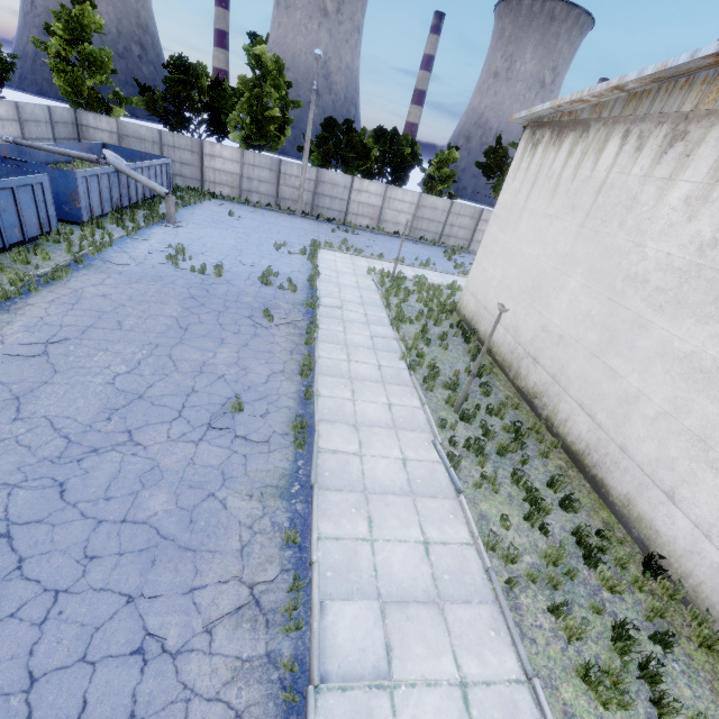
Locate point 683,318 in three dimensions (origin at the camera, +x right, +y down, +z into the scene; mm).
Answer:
(6586, -833, 7305)

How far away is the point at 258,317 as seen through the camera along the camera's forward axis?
1257cm

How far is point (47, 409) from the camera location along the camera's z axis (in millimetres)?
7199

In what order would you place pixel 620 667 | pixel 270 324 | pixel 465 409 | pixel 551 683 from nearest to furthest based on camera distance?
1. pixel 551 683
2. pixel 620 667
3. pixel 465 409
4. pixel 270 324

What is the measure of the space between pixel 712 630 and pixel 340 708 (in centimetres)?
629

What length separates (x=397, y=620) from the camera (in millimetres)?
5281

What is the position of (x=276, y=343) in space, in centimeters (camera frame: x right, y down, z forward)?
(-261, -52, 1138)

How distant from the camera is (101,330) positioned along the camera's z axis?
987 centimetres

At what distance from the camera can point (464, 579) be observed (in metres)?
6.11

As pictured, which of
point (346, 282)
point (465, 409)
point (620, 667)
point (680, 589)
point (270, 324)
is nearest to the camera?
point (620, 667)

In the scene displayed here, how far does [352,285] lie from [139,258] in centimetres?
910

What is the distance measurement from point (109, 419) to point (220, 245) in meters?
13.4

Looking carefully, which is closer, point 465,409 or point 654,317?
point 654,317

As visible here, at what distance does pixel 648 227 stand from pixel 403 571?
30.1ft

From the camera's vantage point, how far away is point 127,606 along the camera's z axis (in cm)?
475

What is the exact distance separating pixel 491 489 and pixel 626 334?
4.88 m

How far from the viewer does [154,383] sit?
28.0 ft

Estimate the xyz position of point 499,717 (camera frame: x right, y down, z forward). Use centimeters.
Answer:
(180, 460, 462)

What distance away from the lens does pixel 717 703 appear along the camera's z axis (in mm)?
5328

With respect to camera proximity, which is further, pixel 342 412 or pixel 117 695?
pixel 342 412

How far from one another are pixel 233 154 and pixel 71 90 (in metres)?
11.1

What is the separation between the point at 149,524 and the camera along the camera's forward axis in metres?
5.73
